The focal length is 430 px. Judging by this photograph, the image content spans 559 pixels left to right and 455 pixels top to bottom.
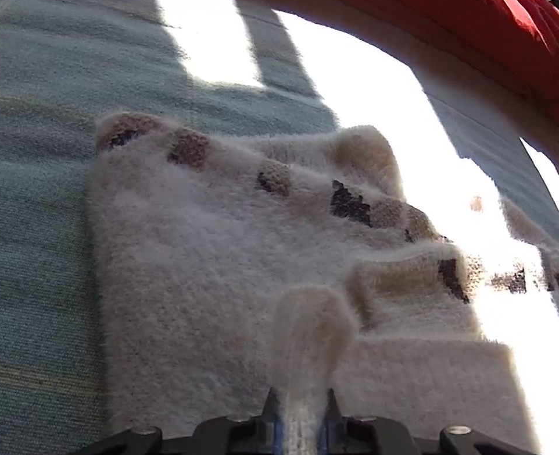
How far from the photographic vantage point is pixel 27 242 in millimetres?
176

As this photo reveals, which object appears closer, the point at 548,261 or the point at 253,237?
the point at 253,237

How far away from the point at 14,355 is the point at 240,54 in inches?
11.39

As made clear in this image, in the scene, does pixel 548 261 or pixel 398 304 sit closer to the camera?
pixel 398 304

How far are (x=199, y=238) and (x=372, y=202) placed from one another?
12.3 cm

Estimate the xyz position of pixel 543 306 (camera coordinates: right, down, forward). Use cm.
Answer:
(21.5, 5.8, 30.2)

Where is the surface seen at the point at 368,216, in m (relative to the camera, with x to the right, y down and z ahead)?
(0.053, -0.007, 0.257)

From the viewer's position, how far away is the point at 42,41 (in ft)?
0.824

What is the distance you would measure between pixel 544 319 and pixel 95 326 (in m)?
0.316

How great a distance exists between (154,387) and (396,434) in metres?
0.091

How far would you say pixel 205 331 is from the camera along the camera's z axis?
0.525 ft

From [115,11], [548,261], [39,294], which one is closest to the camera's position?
[39,294]

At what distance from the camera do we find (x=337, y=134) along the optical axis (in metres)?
0.308

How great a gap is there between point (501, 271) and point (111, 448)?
0.291 metres

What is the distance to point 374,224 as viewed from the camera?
0.256 metres

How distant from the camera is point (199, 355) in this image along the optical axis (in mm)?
154

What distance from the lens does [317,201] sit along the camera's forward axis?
244 mm

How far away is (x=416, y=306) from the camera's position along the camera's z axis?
0.228 metres

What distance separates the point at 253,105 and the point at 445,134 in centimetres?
23.9

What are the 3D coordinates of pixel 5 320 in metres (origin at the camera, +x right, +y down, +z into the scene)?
(-0.115, 0.034, 0.151)

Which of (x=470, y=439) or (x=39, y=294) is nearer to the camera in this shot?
(x=470, y=439)

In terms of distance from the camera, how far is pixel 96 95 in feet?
0.808

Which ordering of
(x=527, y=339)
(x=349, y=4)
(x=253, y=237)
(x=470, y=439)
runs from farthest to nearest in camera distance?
(x=349, y=4) → (x=527, y=339) → (x=253, y=237) → (x=470, y=439)
